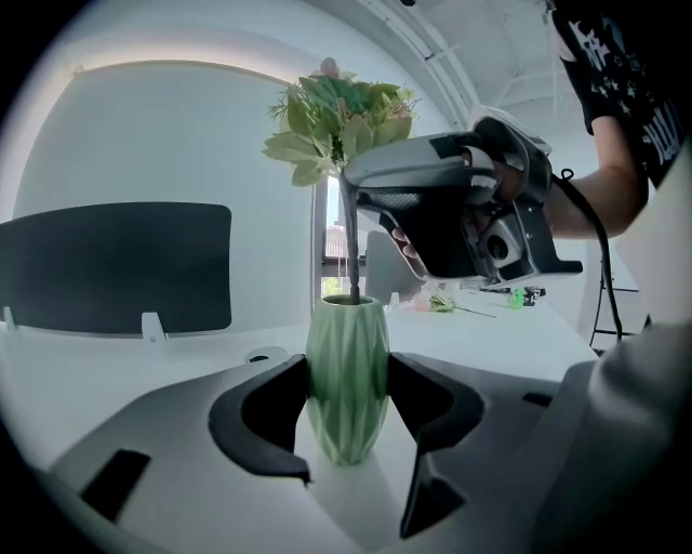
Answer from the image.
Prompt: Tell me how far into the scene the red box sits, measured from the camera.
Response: I don't see a red box.

